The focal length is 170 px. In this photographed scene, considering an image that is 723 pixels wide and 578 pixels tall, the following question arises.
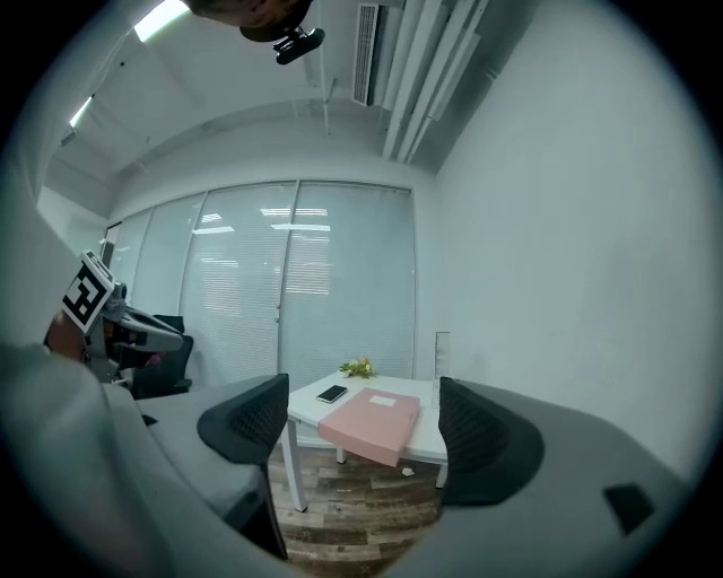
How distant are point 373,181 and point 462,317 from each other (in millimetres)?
1485

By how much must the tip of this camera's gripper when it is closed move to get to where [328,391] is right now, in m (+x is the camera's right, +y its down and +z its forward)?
(-0.153, 0.431, 0.615)

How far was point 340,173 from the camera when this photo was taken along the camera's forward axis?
153.5cm

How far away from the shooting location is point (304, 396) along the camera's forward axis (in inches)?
26.14

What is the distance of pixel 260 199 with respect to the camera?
1403mm

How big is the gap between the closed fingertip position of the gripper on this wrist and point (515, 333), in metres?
0.971

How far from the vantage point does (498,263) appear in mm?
836

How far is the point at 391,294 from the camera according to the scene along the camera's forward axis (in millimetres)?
1385

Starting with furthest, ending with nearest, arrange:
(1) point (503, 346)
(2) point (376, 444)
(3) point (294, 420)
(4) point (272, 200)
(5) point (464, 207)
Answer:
(4) point (272, 200), (5) point (464, 207), (1) point (503, 346), (3) point (294, 420), (2) point (376, 444)

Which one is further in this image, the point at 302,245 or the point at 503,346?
the point at 302,245

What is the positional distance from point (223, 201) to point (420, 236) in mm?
2035

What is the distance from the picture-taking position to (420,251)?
1447 mm

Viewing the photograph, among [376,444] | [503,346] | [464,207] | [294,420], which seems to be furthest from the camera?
[464,207]

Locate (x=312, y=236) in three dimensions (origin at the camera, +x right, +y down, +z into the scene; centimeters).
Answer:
(-43.1, -44.9, 140.2)

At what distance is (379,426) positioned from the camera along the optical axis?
41.0 centimetres

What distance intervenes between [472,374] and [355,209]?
160.9 cm

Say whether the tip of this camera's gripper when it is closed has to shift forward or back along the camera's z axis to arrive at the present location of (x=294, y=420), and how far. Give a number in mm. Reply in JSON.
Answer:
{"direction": "forward", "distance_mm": 420}

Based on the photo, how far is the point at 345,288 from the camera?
1.354 metres

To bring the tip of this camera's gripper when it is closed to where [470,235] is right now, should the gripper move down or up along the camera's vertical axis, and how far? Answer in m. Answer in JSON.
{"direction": "up", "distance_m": 0.447}

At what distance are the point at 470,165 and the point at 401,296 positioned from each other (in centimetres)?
124.9

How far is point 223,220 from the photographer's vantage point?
133.0 cm

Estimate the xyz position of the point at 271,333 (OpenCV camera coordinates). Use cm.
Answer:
(-70.4, 35.2, 121.0)

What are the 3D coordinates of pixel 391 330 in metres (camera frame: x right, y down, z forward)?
(0.235, 0.337, 1.336)

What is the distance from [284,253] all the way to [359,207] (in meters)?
0.803

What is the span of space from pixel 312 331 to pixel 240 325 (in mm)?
611

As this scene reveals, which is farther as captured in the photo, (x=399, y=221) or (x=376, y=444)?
(x=399, y=221)

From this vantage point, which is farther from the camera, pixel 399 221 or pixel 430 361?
pixel 399 221
